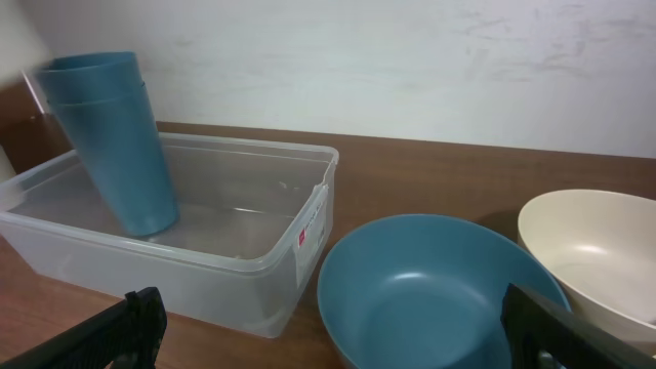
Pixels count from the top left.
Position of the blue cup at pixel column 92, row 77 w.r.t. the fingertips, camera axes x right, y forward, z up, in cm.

(-21.0, 20.4, 13.1)

